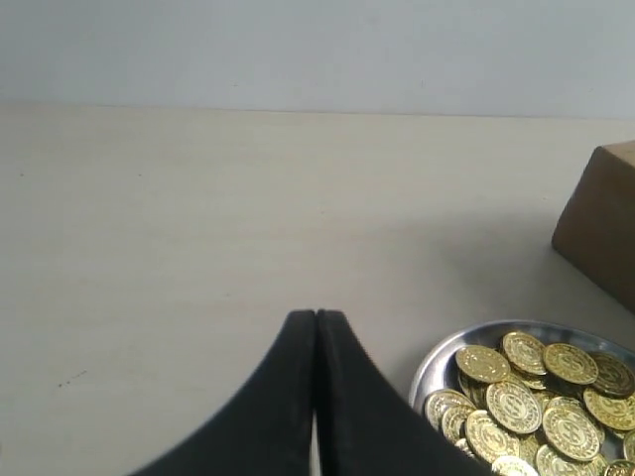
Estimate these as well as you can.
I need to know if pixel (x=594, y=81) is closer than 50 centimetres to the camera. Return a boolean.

false

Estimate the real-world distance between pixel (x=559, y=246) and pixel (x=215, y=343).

Close to 31.7 centimetres.

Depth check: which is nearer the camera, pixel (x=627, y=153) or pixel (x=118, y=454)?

Closer: pixel (x=118, y=454)

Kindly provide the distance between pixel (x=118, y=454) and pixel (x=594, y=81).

Best guess: 74.0 centimetres.

